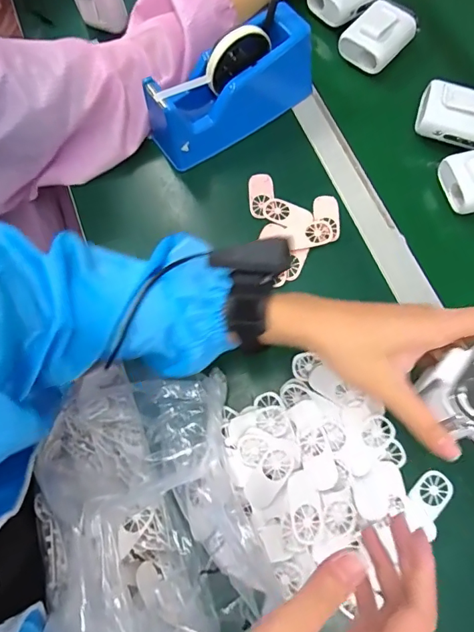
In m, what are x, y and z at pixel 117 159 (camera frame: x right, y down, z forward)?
(-0.148, -0.194, 0.530)

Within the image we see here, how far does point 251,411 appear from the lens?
42.9 cm

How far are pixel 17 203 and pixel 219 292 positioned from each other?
380 mm

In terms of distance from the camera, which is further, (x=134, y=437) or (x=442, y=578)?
(x=134, y=437)

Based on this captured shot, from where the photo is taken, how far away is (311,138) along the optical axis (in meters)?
0.528

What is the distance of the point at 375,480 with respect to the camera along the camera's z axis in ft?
1.327

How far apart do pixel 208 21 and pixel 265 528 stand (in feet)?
1.835

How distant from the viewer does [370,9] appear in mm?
541

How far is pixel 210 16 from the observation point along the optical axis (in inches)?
19.98

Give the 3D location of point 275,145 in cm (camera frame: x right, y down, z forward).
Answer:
(4.9, -21.3, 53.1)

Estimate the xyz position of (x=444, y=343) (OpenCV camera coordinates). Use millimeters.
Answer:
(152, 19, 317)

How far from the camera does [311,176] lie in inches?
20.16

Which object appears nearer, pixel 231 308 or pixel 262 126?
pixel 231 308

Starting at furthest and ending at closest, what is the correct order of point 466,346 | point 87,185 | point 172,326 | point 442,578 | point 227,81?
point 87,185
point 227,81
point 442,578
point 172,326
point 466,346

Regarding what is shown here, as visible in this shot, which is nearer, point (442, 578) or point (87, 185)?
point (442, 578)

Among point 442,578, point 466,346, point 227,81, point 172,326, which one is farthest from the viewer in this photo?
point 227,81

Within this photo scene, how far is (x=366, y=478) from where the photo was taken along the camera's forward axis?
40.3cm

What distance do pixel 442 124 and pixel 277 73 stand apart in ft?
0.659

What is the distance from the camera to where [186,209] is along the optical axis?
51.9 cm

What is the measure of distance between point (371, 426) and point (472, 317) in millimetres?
153

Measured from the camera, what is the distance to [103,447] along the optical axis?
460 millimetres

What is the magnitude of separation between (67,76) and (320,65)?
38.1cm

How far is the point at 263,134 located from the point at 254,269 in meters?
0.261
